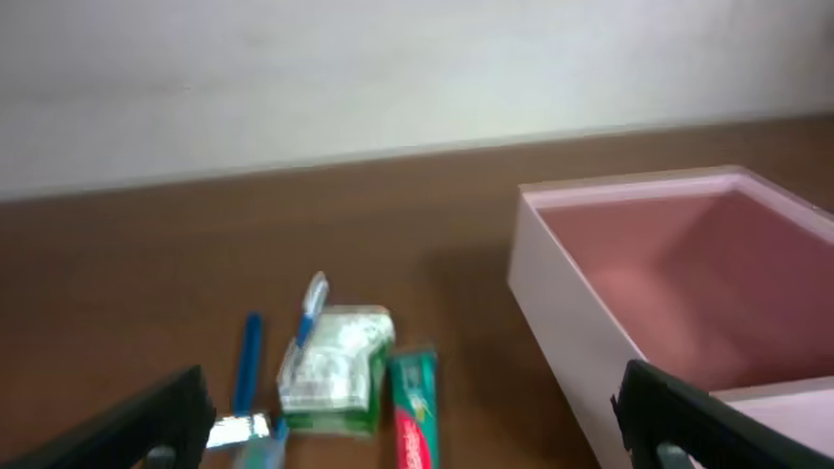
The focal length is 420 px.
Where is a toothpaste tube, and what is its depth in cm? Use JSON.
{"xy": [412, 366], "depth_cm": 28.7}
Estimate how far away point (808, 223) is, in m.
0.295
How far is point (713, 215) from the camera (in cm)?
35.9
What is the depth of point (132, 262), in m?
0.417
